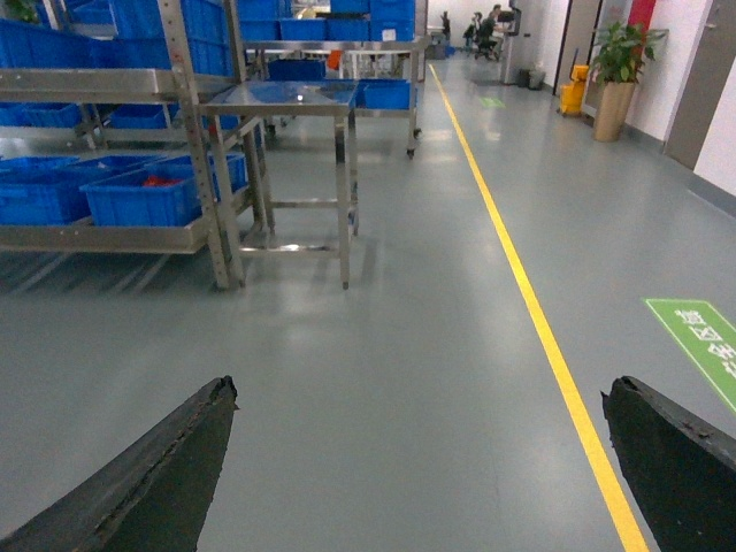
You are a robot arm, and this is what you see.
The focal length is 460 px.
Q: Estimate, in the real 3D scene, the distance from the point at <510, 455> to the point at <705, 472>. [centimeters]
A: 133.1 cm
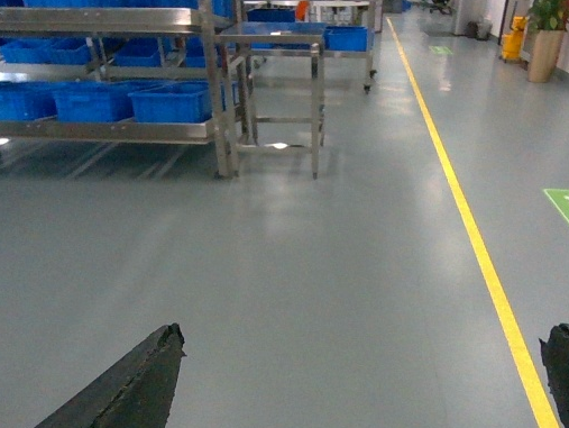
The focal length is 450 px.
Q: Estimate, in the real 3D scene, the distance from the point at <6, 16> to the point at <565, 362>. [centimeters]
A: 274.9 cm
